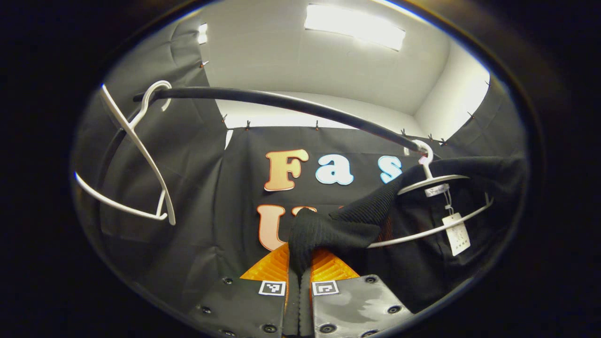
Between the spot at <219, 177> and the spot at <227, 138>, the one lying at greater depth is the spot at <227, 138>.
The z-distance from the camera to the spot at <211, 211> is 71 cm.
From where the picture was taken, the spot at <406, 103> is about 160 cm away.
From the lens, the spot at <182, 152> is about 56 cm away.
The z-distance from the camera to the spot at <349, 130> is 106 cm.
